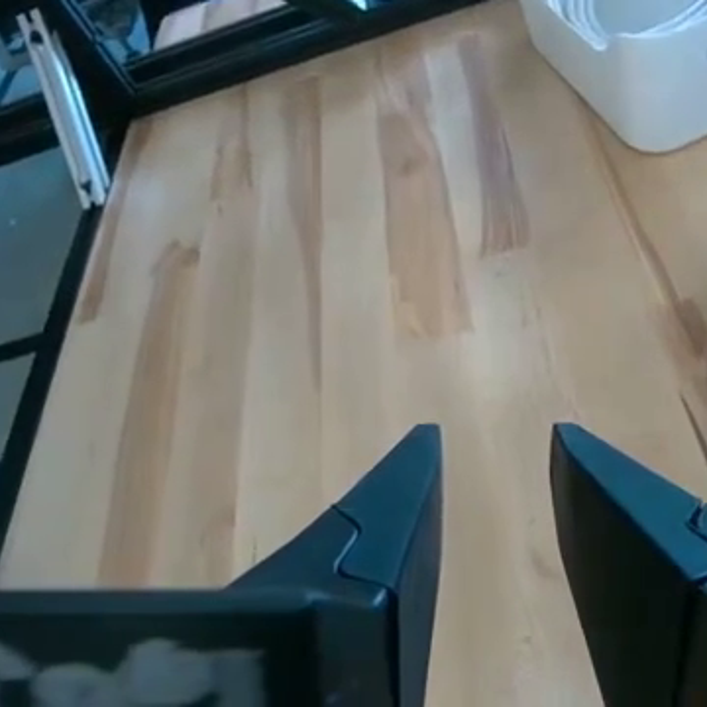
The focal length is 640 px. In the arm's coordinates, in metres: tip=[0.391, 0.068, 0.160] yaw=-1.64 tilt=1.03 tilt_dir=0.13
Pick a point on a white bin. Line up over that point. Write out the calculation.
White bin: at (676, 71)
Going straight down, the gripper lands at: (617, 654)
Offset right in the image ~ 0.077 m
Offset up in the image ~ 0.263 m
Image right, in the arm's axes = (cos(yaw), sin(yaw)) = (cos(-1.64), sin(-1.64)) = (-0.069, -0.998)
Image up, in the arm's axes = (-sin(yaw), cos(yaw)) = (0.998, -0.069)
Move = offset right * image right + offset up * image up = 0.077 * (-0.069, -0.998) + 0.263 * (0.998, -0.069) = (0.257, -0.095) m
Target = tip + move = (0.391, 0.068) + (0.257, -0.095) = (0.648, -0.027) m
Distance to move = sqrt(0.257**2 + (-0.095)**2) = 0.274 m
Lined up already (within 0.02 m)? 0.274 >= 0.02, so no
